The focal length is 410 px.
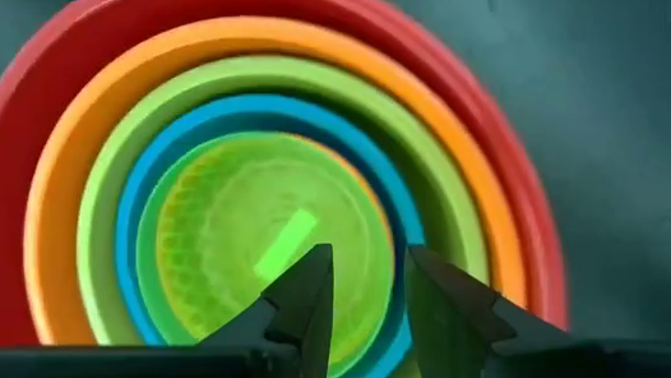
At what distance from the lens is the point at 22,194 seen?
0.18m

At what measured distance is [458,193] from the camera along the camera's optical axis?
141 millimetres

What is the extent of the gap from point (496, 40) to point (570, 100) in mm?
43

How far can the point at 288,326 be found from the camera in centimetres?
6.3

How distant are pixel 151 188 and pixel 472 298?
0.14m

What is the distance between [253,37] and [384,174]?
6.8 cm

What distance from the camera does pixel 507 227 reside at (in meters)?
0.14

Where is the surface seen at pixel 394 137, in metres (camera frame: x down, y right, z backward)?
(-0.018, 0.021, -0.148)

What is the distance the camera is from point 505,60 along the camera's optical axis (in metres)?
0.19

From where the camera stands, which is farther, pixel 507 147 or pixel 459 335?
pixel 507 147

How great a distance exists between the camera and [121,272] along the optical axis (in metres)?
0.17

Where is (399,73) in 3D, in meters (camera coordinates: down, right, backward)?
(-0.039, 0.022, -0.142)

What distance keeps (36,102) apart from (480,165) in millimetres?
180

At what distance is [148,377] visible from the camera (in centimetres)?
3.4

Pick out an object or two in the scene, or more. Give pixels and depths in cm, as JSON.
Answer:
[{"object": "yellow-green bowl", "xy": [251, 234], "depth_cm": 18.1}]

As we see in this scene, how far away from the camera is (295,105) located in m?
0.15

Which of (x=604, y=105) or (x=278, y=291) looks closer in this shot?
(x=278, y=291)

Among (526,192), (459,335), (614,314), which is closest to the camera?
(459,335)
